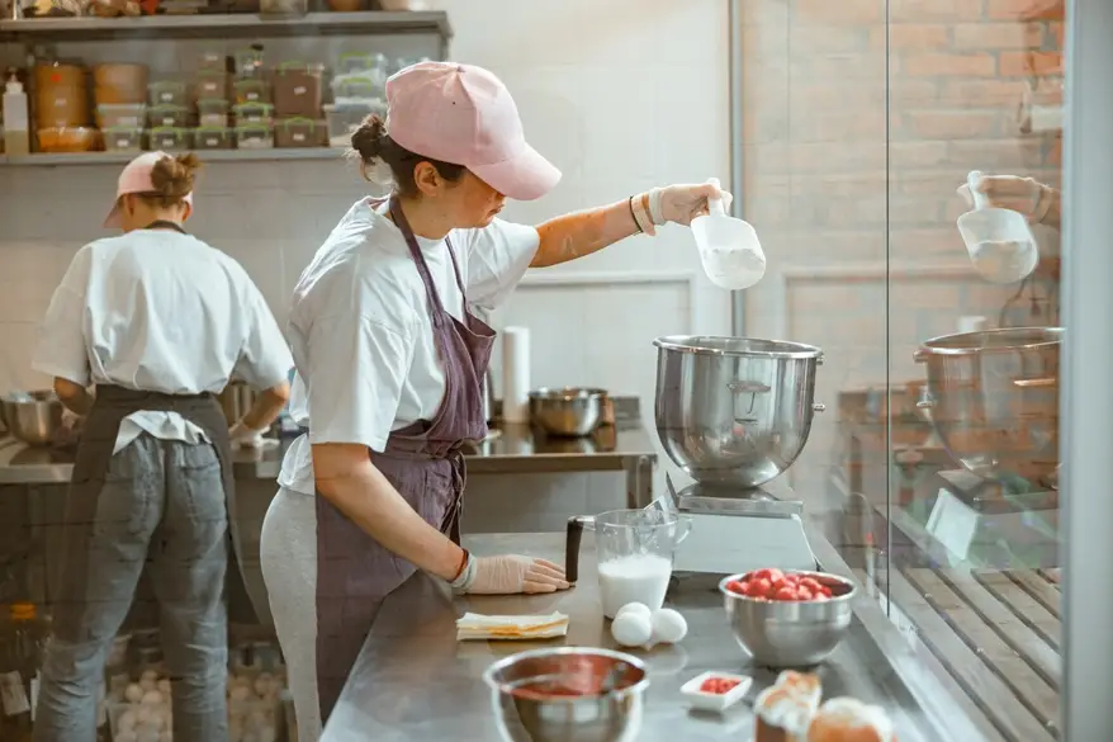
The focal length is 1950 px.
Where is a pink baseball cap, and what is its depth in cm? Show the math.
Position in the image: (467, 126)
Edges: (392, 75), (554, 185)
Apparent span = √((554 − 392)² + (185 − 75)²) = 196 px
Physical span ≈ 27.5 cm
Depth = focal length × physical span / apparent span = 1950 × 27.5 / 196 = 273.6 cm
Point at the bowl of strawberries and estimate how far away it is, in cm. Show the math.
Position in the image: (787, 614)
Edges: (726, 610), (851, 618)
Apparent span = √((851 − 726)² + (618 − 610)²) = 125 px
Physical span ≈ 14.9 cm
Depth = focal length × physical span / apparent span = 1950 × 14.9 / 125 = 232.4 cm
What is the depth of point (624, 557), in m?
2.559
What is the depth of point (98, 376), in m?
3.603
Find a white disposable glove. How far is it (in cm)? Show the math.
Position in the image: (510, 576)
Edges: (453, 582), (563, 575)
Apparent span = √((563 − 453)² + (582 − 575)²) = 110 px
Physical span ≈ 15.3 cm
Depth = focal length × physical span / apparent span = 1950 × 15.3 / 110 = 271.2 cm
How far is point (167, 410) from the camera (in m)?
3.587
